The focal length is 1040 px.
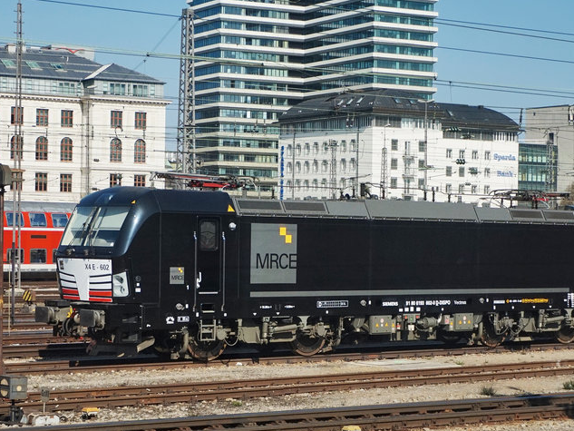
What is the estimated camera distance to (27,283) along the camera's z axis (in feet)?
156

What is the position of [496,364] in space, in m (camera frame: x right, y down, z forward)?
(5.31, 3.77, 26.20)

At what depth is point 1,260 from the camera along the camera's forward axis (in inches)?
815

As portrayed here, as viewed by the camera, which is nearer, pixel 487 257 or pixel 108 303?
pixel 108 303

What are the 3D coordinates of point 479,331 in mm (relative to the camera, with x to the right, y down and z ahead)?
(5437, 3279, 29274)

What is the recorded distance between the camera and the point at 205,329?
2409 centimetres

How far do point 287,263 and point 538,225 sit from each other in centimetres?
833

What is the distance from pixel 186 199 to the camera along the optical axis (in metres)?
23.6

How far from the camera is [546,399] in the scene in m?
20.3

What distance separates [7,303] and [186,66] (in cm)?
1137

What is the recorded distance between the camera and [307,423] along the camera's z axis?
1751 centimetres

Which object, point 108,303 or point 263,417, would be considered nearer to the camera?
point 263,417

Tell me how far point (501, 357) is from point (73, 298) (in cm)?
1189

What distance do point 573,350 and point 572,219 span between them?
12.6 ft

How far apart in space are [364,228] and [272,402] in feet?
24.5

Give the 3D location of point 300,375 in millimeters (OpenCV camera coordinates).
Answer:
(315, 3699, 24028)

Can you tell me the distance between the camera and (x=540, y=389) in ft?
74.6

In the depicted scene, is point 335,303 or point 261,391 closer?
point 261,391

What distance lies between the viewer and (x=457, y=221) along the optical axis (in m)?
27.8

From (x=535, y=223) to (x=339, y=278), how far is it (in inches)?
268

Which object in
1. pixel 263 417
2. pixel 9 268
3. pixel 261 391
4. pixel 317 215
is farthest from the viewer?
pixel 9 268

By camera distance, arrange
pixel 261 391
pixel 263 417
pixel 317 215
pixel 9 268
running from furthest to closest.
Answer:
pixel 9 268 → pixel 317 215 → pixel 261 391 → pixel 263 417

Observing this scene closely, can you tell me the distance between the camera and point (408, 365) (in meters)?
25.9
